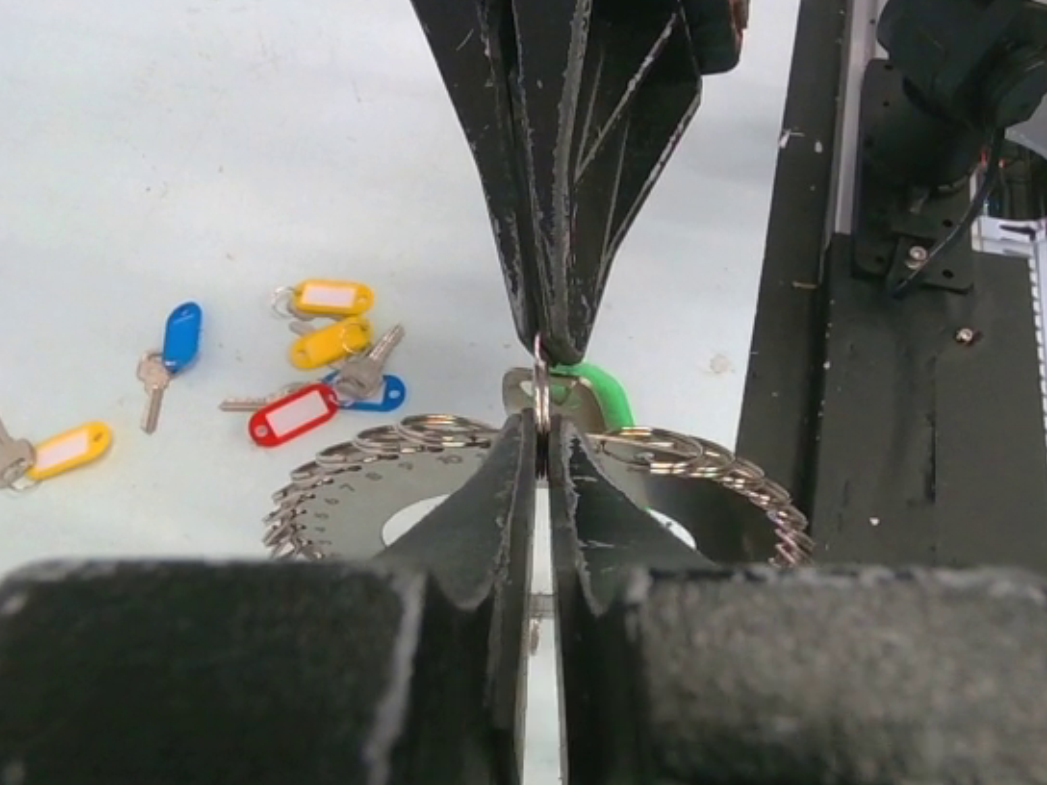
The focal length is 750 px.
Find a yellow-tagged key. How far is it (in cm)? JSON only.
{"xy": [70, 451], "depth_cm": 39.4}
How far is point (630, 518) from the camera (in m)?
0.094
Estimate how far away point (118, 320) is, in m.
0.446
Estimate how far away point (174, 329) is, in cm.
43.0
